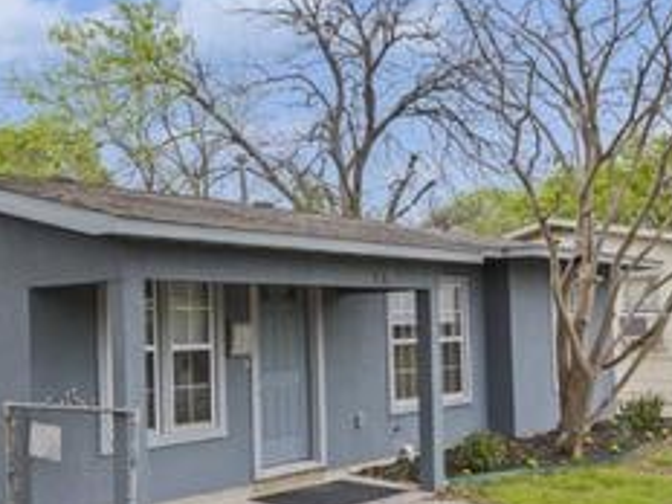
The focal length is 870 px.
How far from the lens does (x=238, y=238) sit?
674 centimetres

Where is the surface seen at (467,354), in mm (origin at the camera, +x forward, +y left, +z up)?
(12236, -1717, -1423)

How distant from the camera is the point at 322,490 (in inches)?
348

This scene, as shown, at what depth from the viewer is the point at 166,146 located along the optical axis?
24.5 meters

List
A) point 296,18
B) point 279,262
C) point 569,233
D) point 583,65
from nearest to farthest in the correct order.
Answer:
1. point 279,262
2. point 583,65
3. point 569,233
4. point 296,18

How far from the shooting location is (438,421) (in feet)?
29.7

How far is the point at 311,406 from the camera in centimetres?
972

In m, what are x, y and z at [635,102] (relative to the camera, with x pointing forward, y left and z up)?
(11.81, -3.65, 1.83)

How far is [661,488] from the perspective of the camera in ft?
30.2

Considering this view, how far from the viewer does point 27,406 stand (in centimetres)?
651

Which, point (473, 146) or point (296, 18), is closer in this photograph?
point (473, 146)

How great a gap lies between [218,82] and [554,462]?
52.3 feet

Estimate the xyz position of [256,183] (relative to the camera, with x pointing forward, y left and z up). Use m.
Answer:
(25.05, 2.37, 1.90)

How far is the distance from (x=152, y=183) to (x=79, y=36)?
15.2 feet

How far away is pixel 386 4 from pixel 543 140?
11.8 meters

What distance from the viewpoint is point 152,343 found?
26.0 feet

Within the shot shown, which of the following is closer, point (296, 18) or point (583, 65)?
point (583, 65)

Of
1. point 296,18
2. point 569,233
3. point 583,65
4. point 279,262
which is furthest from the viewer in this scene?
point 296,18

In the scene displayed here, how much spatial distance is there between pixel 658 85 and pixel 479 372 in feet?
14.0

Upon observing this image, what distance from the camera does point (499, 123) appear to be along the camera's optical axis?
1252cm

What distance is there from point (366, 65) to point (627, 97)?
12.5 metres

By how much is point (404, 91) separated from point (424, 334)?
52.4ft
